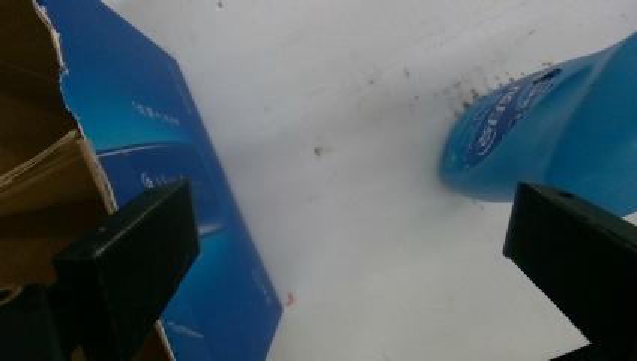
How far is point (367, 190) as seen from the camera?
0.29 meters

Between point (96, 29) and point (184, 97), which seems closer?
point (96, 29)

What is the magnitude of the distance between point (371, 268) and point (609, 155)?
19.8 cm

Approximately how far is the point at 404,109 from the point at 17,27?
27.2 centimetres

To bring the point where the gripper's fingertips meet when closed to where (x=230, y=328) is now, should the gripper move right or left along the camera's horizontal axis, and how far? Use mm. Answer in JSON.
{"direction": "left", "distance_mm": 61}

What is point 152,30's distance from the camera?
0.940 feet

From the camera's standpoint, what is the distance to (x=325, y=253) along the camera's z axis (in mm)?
291

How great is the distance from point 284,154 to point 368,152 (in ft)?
0.24

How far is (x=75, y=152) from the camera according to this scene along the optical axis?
0.14m

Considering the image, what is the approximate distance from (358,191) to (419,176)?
0.182ft

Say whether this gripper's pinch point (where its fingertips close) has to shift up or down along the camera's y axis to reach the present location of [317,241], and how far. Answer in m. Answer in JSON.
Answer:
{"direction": "down", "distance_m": 0.046}

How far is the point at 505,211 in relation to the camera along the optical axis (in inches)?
11.24

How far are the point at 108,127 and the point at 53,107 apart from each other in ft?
0.53

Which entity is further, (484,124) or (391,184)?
(391,184)

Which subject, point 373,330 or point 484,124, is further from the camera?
point 373,330

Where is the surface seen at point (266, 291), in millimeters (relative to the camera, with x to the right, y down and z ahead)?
(-43, 92, 272)

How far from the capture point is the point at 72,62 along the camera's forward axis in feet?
0.45

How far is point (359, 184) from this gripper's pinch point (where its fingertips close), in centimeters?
17.6

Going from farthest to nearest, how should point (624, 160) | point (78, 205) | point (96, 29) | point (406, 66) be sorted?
point (406, 66)
point (78, 205)
point (96, 29)
point (624, 160)

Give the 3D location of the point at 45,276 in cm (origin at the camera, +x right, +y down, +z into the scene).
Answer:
(-16.2, 5.7, 19.2)

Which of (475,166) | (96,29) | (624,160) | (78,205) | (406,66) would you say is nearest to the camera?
(624,160)

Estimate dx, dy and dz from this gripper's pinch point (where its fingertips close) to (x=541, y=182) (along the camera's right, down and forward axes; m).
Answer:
(0.091, -0.007, 0.033)

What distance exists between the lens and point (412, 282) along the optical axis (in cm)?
29.0

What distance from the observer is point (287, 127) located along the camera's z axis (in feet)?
0.94

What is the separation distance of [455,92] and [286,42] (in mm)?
154

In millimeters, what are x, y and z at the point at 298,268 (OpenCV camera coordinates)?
(-18, 78, 292)

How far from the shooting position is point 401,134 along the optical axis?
285 mm
